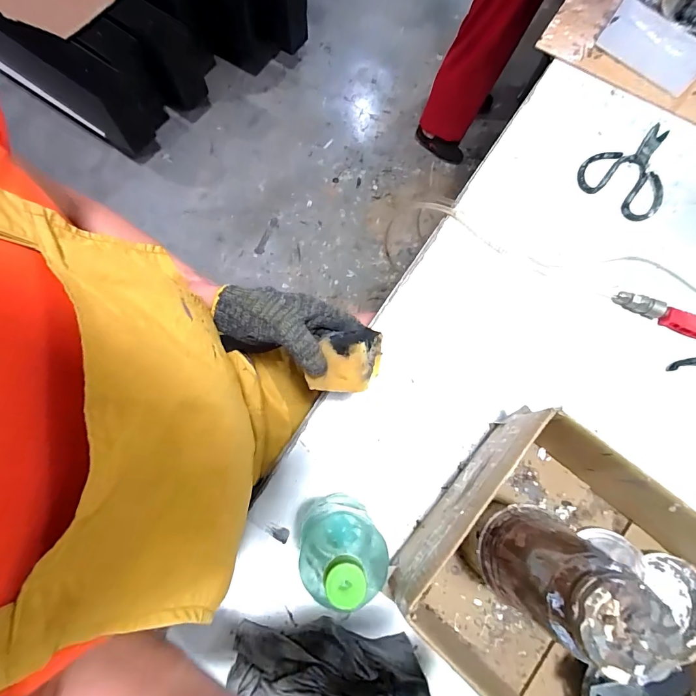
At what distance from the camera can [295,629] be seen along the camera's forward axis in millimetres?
423

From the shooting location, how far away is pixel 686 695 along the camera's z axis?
363 mm

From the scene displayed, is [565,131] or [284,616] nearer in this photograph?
[284,616]

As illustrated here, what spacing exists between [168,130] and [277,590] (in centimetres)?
190.3

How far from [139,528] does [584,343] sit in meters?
0.56

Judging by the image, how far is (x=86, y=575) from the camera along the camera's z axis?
18.3 centimetres

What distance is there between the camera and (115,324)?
0.20 m

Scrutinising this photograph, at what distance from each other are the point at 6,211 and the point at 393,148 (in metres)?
1.77

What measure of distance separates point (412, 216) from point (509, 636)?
1.39 meters

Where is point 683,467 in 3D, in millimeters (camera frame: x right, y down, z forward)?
(439, 156, 494)

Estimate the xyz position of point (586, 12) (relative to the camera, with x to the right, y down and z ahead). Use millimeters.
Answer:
(431, -606, 683)

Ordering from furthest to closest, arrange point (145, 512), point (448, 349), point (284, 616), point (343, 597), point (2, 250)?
point (448, 349) > point (284, 616) > point (343, 597) > point (145, 512) > point (2, 250)

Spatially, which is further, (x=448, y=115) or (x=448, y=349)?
(x=448, y=115)

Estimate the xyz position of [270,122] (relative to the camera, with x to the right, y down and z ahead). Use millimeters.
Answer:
(-347, -1013, 1701)

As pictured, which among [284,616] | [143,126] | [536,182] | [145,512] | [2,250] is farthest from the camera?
[143,126]

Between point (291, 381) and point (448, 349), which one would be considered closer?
point (448, 349)

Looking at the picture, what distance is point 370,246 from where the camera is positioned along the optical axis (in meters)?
1.52

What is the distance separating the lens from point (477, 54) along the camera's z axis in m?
1.30

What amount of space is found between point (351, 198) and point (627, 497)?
57.13 inches

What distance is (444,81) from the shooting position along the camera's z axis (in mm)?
1408

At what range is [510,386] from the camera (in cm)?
51.3

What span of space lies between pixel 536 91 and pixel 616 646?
29.36 inches

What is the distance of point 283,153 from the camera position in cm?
166.5
